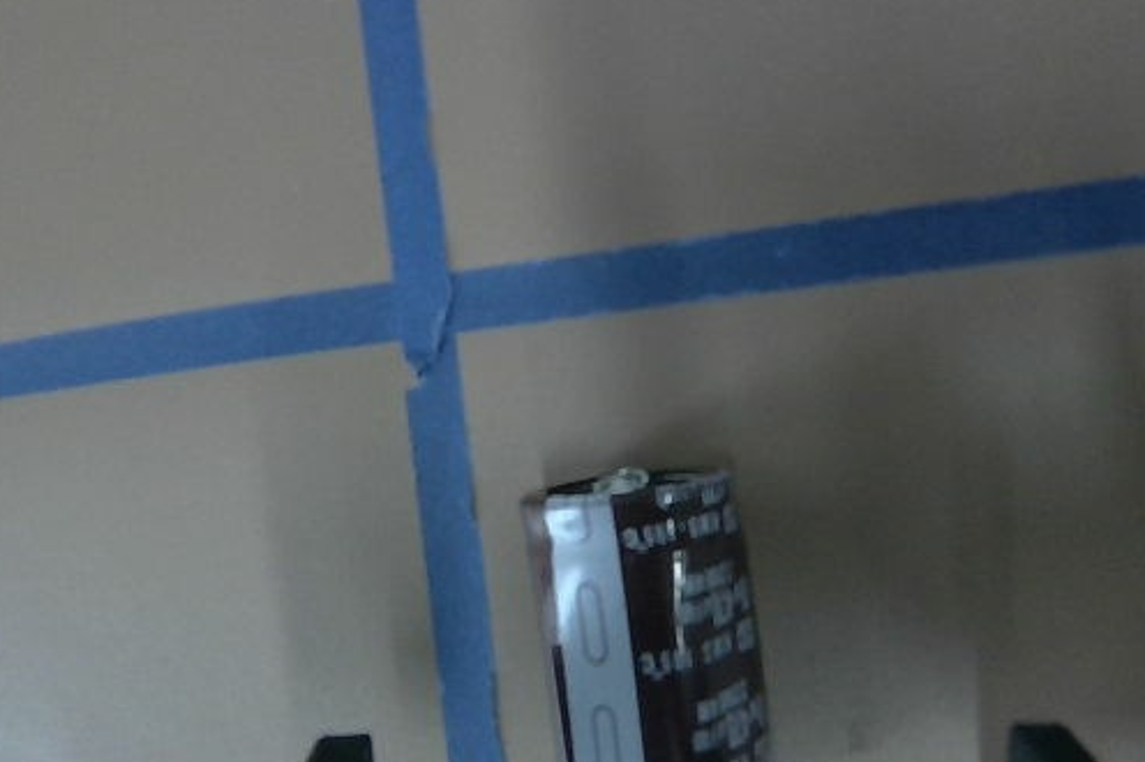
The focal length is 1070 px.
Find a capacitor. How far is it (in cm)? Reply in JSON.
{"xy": [642, 578], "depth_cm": 13.8}
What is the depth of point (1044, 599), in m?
0.16
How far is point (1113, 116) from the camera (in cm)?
15.3
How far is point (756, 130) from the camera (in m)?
0.16
